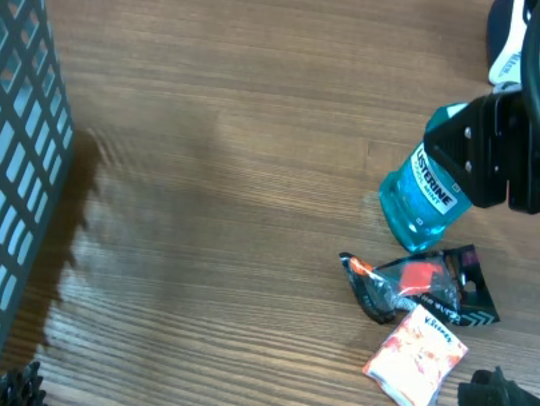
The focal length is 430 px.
<question>Hey, how wide's the packet seen at <423, 351>?
A. 5.1 cm B. 1.2 cm C. 0.6 cm D. 2.5 cm</question>
<answer>A</answer>
<question>How long is the packet seen at <423, 351>?
A. 7.4 cm B. 32.3 cm C. 67.6 cm D. 15.5 cm</question>
<answer>A</answer>
<question>The packet seen at <423, 351> is how far from the camera?
A. 34.7 cm B. 4.7 cm C. 17.8 cm D. 9.2 cm</question>
<answer>A</answer>
